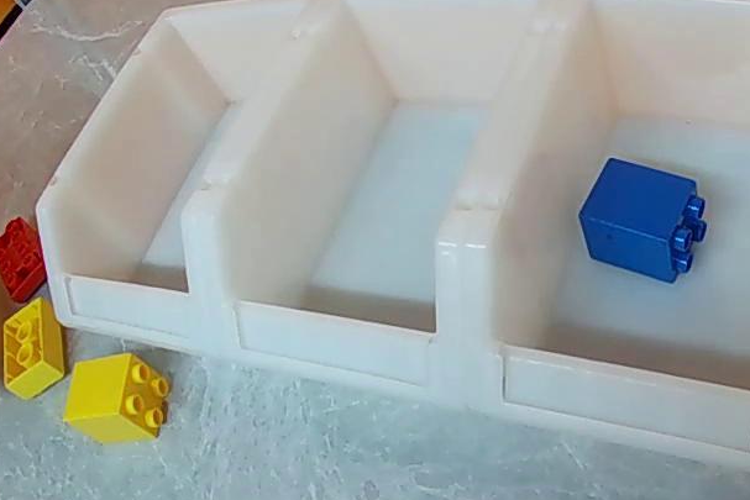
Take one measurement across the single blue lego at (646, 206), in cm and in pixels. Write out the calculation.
Real span: about 4.4 cm
Edge pixels: (628, 271), (658, 169)
Apparent span = sqrt((658 - 628)^2 + (271 - 169)^2) = 106 px
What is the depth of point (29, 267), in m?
0.440
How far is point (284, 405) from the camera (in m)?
0.365
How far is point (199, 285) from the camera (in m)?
0.337
